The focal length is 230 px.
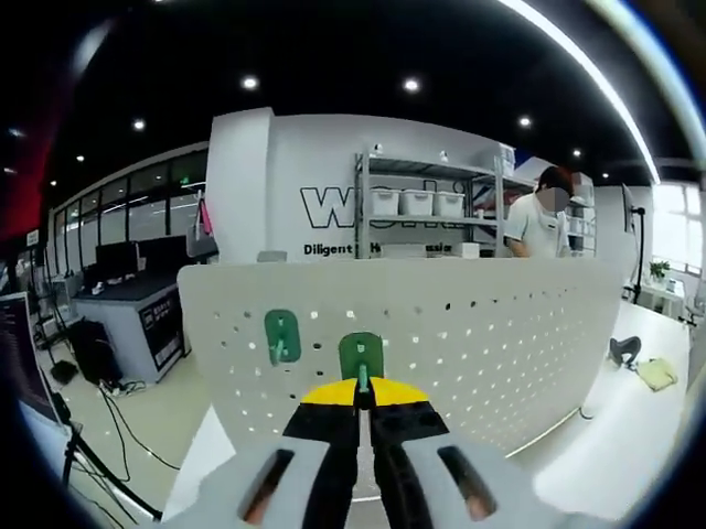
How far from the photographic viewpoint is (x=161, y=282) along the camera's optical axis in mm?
1632

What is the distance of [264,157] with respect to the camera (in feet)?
6.765

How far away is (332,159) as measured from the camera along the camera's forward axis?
2421mm

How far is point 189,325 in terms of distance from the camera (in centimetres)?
15.3

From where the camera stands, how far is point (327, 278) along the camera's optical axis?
161 millimetres

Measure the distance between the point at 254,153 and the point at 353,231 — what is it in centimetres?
141.0

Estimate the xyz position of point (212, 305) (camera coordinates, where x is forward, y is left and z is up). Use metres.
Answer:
(0.153, 0.113, -0.028)

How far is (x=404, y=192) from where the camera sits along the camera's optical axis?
2.037 meters

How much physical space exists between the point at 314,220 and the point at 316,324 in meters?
2.456

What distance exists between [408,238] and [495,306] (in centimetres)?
256.0

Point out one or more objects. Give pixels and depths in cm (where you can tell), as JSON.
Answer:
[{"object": "metal shelving rack", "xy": [430, 219], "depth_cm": 207.0}, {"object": "upright white pegboard", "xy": [485, 331], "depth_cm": 18.7}, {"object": "green hook", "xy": [361, 358], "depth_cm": 12.3}, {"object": "person", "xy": [541, 226]}]

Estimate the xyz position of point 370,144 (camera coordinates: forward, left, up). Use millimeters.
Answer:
(2459, -130, 1472)

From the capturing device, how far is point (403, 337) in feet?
0.579

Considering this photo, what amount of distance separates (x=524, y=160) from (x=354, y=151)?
9.332ft

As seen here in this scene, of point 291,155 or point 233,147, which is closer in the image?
point 233,147

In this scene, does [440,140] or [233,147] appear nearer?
[233,147]

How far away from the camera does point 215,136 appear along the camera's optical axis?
1913 millimetres

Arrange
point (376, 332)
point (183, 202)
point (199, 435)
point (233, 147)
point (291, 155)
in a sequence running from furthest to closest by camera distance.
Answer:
point (183, 202)
point (291, 155)
point (233, 147)
point (199, 435)
point (376, 332)
